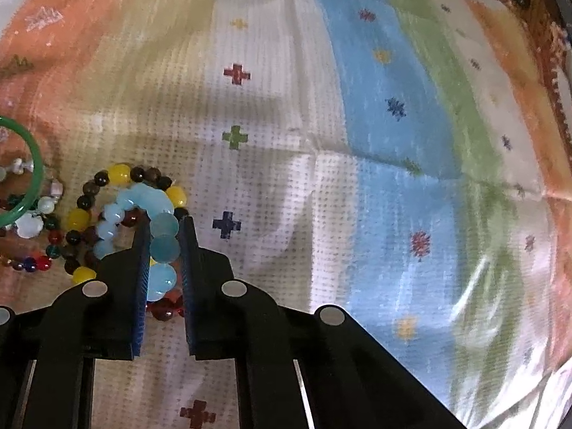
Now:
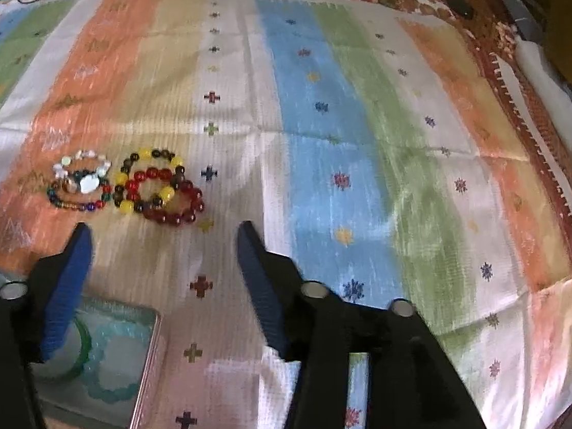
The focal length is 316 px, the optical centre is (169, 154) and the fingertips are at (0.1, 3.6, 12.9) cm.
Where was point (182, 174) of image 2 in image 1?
[182, 224]
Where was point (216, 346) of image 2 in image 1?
out of view
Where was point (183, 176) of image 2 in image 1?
[184, 226]
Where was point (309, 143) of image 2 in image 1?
[385, 176]
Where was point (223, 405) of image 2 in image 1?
out of view
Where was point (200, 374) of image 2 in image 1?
out of view
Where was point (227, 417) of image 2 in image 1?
out of view
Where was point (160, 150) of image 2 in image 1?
[146, 171]
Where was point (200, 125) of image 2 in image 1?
[217, 127]
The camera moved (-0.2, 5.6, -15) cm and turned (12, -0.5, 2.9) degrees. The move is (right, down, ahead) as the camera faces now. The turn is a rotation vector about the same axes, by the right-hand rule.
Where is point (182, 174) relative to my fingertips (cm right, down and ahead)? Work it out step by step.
Match in image 1: (182, 224)
Lens distortion: small
Without the rotation = (182, 224) rotated by (-12, 0.5, -2.9) degrees = (191, 297)
Shift in y = 297 - 174 = 123 px
Pixels from centre = 297 - 154 = 143 px
Depth = (focal length * move down - pixels from centre * move ahead) / shift = (316 * 5.6 - 143 * (-15)) / 123 = (1769.6 - (-2145)) / 123 = 3914.6 / 123 = 31.8 cm
Right of the camera = (x - centre x) * depth / focal length = (182 - 169) * 31.8 / 316 = 1.3 cm
Down from the camera = (y - centre y) * depth / focal length = (174 - 154) * 31.8 / 316 = 2.0 cm
Offset = (right, down, depth) - fingertips = (1.3, 2.0, 31.8) - (0.1, 3.6, 12.9) = (1.2, -1.6, 18.9) cm
If I closed now, would that point be between the fingertips? no
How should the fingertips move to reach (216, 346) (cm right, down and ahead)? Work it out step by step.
Match in image 1: out of view, so can't triangulate
Depth ~ 20.5 cm
Right of the camera ~ 3.5 cm
Down from the camera ~ 14.5 cm
Offset = (right, down, depth) - fingertips = (3.5, 14.5, 20.5) - (0.1, 3.6, 12.9) = (3.4, 10.9, 7.6) cm
If I closed now, would that point be between the fingertips? no
